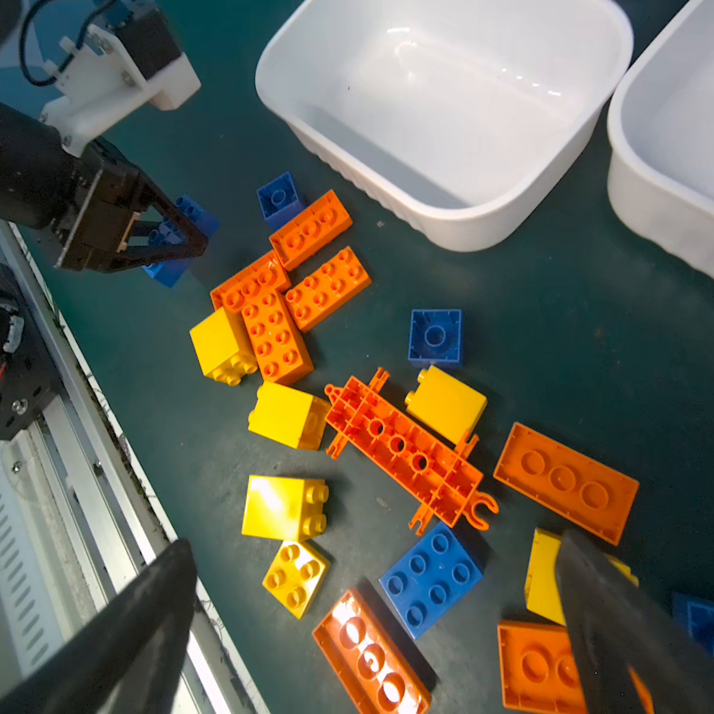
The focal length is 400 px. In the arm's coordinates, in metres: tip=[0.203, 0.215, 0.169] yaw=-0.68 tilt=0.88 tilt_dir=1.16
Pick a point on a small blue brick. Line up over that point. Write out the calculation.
Small blue brick: at (433, 576)
Spot straight below the gripper: (439, 521)
Error right in the image ≈ -0.005 m
Error up in the image ≈ -0.026 m
Image right, in the arm's axes = (cos(yaw), sin(yaw)) = (cos(-0.68), sin(-0.68)) = (0.778, -0.629)
Image up, in the arm's axes = (-sin(yaw), cos(yaw)) = (0.629, 0.778)
Move = error right * image right + error up * image up = -0.005 * (0.778, -0.629) + (-0.026) * (0.629, 0.778) = (-0.020, -0.017) m
Target = tip + move = (0.203, 0.215) + (-0.020, -0.017) = (0.183, 0.198) m
Distance to move = sqrt((-0.020)^2 + (-0.017)^2) = 0.026 m
Lined up before moving (within 0.02 m)? 0.026 >= 0.02, so no
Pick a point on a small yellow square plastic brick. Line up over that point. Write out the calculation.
Small yellow square plastic brick: at (282, 501)
Spot straight below the gripper: (439, 521)
Error right in the image ≈ -0.090 m
Error up in the image ≈ 0.010 m
Image right, in the arm's axes = (cos(yaw), sin(yaw)) = (cos(-0.68), sin(-0.68)) = (0.778, -0.629)
Image up, in the arm's axes = (-sin(yaw), cos(yaw)) = (0.629, 0.778)
Move = error right * image right + error up * image up = -0.090 * (0.778, -0.629) + 0.010 * (0.629, 0.778) = (-0.064, 0.064) m
Target = tip + move = (0.203, 0.215) + (-0.064, 0.064) = (0.139, 0.279) m
Distance to move = sqrt((-0.064)^2 + 0.064^2) = 0.091 m
Lined up before moving (within 0.02 m)? 0.091 >= 0.02, so no
